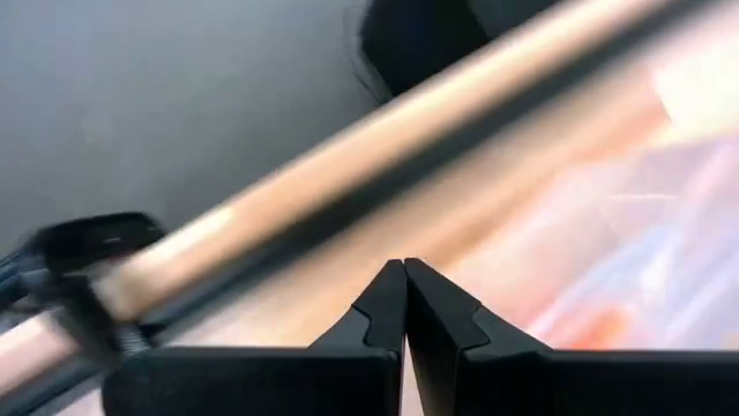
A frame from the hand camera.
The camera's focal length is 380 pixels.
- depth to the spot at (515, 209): 22.8 cm.
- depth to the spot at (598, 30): 23.1 cm.
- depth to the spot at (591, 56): 23.0 cm.
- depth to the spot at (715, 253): 25.9 cm.
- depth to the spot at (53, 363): 17.4 cm.
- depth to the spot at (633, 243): 24.6 cm.
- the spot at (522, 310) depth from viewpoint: 23.4 cm.
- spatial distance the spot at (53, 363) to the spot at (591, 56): 33.6 cm.
